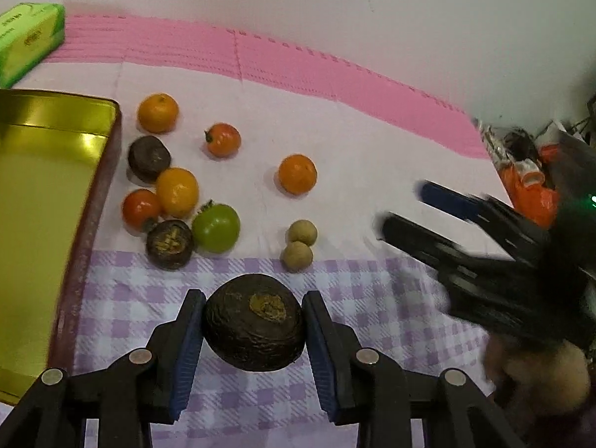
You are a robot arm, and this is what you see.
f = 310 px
What's the actual width across the orange citrus?
Answer:
34 mm
Does the red tomato @ column 141, row 208 or the dark brown wrinkled fruit sit farther from the camera?
Answer:
The red tomato
Quick one: depth of the green tomato @ column 216, row 227?
Answer:
222 mm
What's the grasp width for the reddish tomato @ column 223, row 139?
Answer:
34 mm
Is the cloth-covered tabletop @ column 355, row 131 nearer to the camera than the reddish tomato @ column 223, row 139, or the other way round?
Answer:
The reddish tomato
